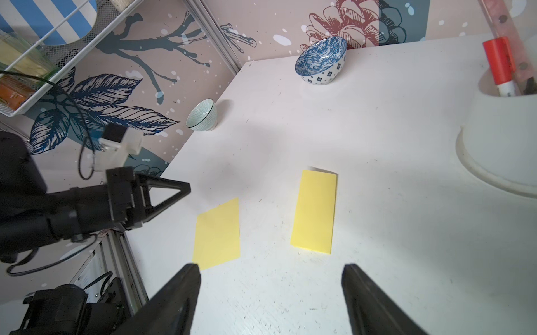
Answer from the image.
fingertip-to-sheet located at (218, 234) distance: 323 mm
